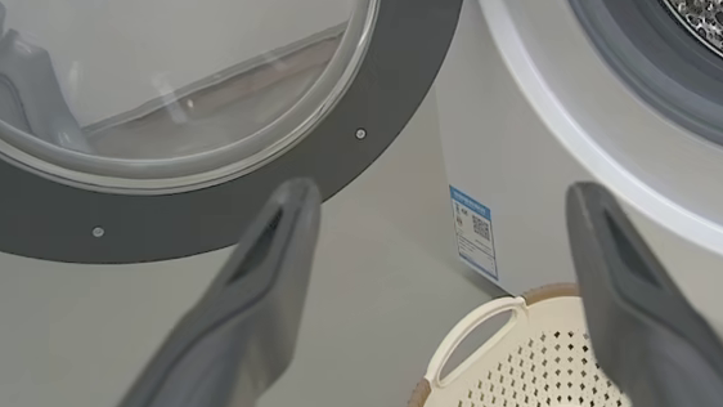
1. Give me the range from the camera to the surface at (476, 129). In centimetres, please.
56.6
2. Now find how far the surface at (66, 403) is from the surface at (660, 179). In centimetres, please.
60.1
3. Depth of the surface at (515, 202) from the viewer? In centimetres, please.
57.8
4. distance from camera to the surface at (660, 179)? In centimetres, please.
45.2
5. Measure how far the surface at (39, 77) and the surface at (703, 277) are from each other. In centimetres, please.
45.1
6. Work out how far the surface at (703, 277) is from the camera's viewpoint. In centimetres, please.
44.4
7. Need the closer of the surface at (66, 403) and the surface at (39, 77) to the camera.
surface at (39, 77)
